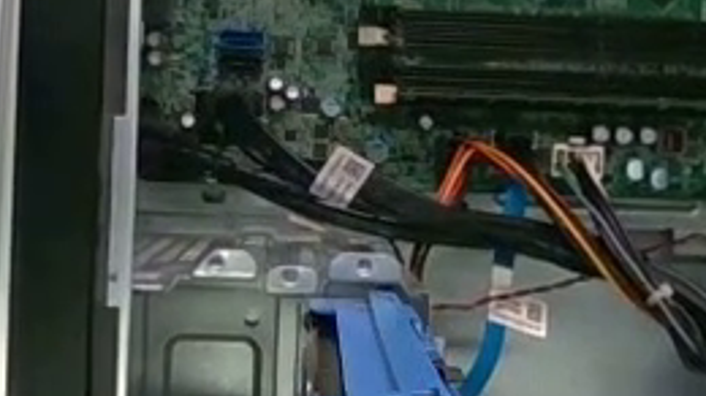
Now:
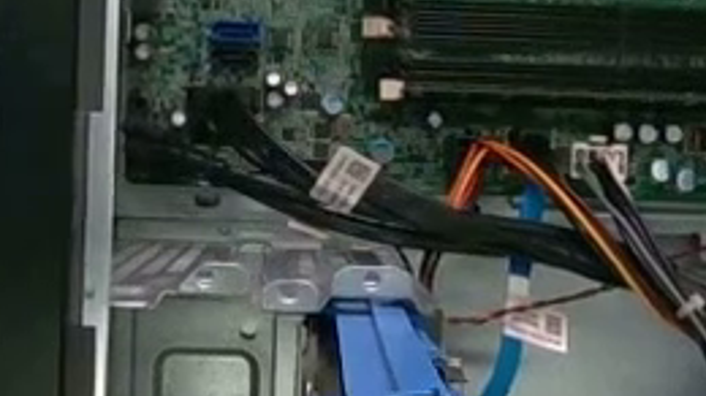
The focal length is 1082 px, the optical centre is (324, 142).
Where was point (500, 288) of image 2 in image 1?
[485, 278]
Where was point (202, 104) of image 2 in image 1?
[210, 107]
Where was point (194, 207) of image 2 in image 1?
[201, 203]
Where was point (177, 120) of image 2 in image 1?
[187, 122]
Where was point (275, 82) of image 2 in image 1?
[277, 87]
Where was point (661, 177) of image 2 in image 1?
[636, 176]
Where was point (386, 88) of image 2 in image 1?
[381, 92]
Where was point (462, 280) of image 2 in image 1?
[450, 270]
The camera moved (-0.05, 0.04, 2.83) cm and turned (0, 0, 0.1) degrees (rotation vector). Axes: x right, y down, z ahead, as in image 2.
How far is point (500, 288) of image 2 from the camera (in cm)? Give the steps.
Match in image 1: (485, 278)
Lens distortion: small
Corrected for the turn = (485, 278) rotated by (0, 0, -0.1) degrees = (485, 278)
Disparity in x = 485 - 500 = -15 px
Pixels from centre = 485 - 324 = 161 px
Depth = (focal length * move right - pixels from centre * move ahead) / disparity = (1082 * (-0.05) - 161 * 2.83) / (-15) = (-54.1 - 455.63) / (-15) = -509.73 / (-15) = 34.0 cm
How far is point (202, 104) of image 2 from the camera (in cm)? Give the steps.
Match in image 1: (210, 107)
Lens distortion: small
Corrected for the turn = (210, 107) rotated by (0, 0, -0.1) degrees = (210, 107)
Disparity in x = 210 - 202 = 8 px, too small to triangulate
Depth by eye ≈ 34.1 cm
